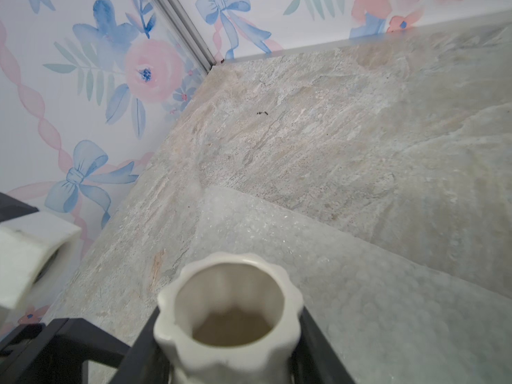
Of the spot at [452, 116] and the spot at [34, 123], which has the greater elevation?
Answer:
The one that's higher is the spot at [34, 123].
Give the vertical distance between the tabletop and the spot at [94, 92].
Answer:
The spot at [94, 92] is 13.1 centimetres above the tabletop.
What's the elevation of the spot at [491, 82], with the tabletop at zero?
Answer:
Relative to the tabletop, the height of the spot at [491, 82] is 0.0 centimetres.
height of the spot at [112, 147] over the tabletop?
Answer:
The spot at [112, 147] is 4.6 centimetres above the tabletop.
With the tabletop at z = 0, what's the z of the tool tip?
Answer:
The fingertips are 13.4 centimetres off the tabletop.
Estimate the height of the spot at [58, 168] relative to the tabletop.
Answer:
The spot at [58, 168] is 10.0 centimetres above the tabletop.
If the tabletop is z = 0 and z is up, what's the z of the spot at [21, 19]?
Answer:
Measured up from the tabletop, the spot at [21, 19] is at 26.3 centimetres.
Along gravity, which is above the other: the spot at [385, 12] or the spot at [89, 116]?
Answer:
Of the spot at [385, 12] and the spot at [89, 116], the spot at [89, 116] is higher.
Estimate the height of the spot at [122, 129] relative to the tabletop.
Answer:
The spot at [122, 129] is 5.1 centimetres above the tabletop.
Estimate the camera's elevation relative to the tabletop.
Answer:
The lens's height over the tabletop is 22.8 centimetres.
